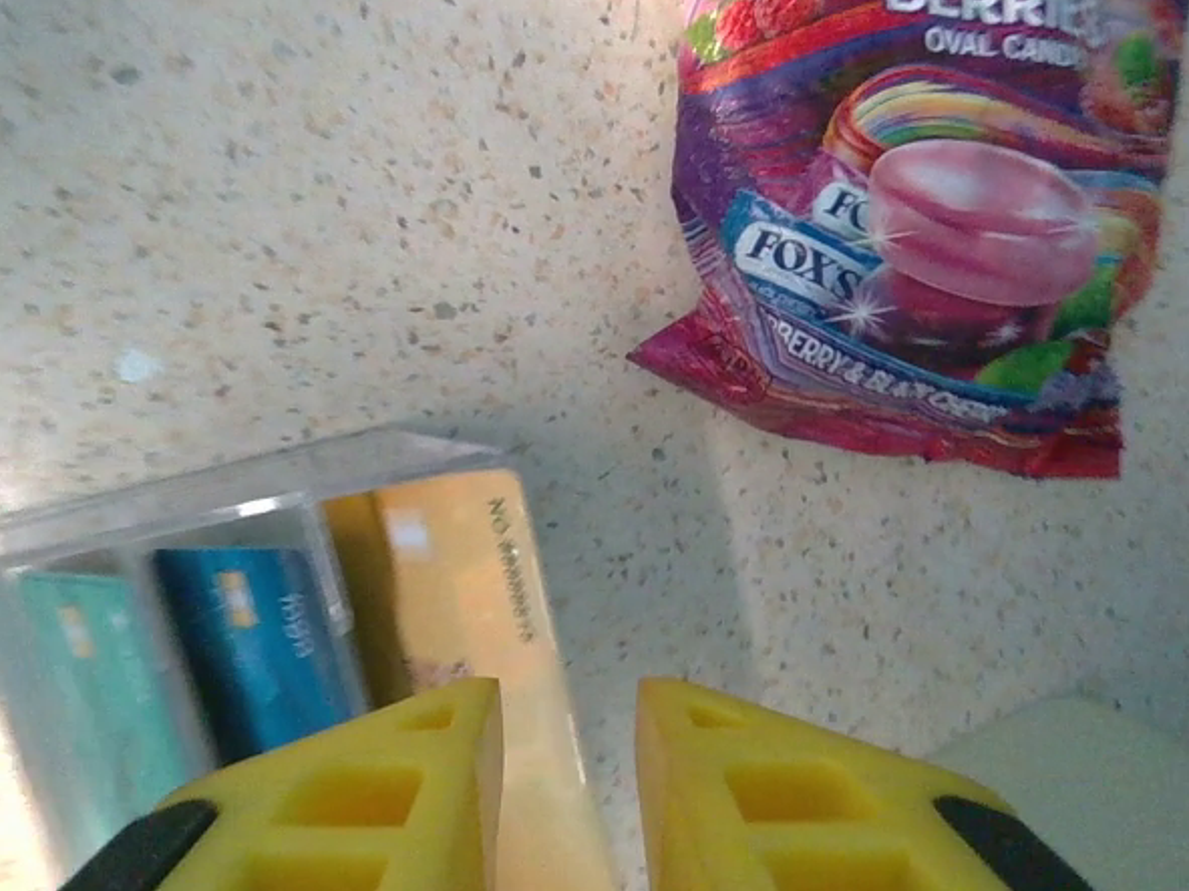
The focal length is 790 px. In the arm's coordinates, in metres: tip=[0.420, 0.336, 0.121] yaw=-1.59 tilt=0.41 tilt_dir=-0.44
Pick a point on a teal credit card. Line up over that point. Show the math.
Teal credit card: pixel (101, 662)
Where the gripper would land: (528, 617)
Error right in the picture ≈ -0.079 m
Error up in the picture ≈ -0.017 m
Picture right, in the arm's axes = (cos(yaw), sin(yaw)) = (cos(-1.59), sin(-1.59)) = (-0.019, -1.000)
Picture up, in the arm's axes = (-sin(yaw), cos(yaw)) = (1.000, -0.019)
Move = error right · picture right + error up · picture up = -0.079 · (-0.019, -1.000) + (-0.017) · (1.000, -0.019) = (-0.015, 0.079) m
Target = tip + move = (0.420, 0.336) + (-0.015, 0.079) = (0.405, 0.415) m
Distance to move = √((-0.015)² + 0.079²) = 0.080 m
Lined up to begin with (within 0.02 m)? 0.080 ≥ 0.02, so no
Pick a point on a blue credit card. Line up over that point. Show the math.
Blue credit card: pixel (248, 618)
Where the gripper would land: (528, 617)
Error right in the picture ≈ -0.049 m
Error up in the picture ≈ -0.006 m
Picture right, in the arm's axes = (cos(yaw), sin(yaw)) = (cos(-1.59), sin(-1.59)) = (-0.019, -1.000)
Picture up, in the arm's axes = (-sin(yaw), cos(yaw)) = (1.000, -0.019)
Move = error right · picture right + error up · picture up = -0.049 · (-0.019, -1.000) + (-0.006) · (1.000, -0.019) = (-0.005, 0.049) m
Target = tip + move = (0.420, 0.336) + (-0.005, 0.049) = (0.415, 0.385) m
Distance to move = √((-0.005)² + 0.049²) = 0.049 m
Lined up to begin with (within 0.02 m)? 0.049 ≥ 0.02, so no
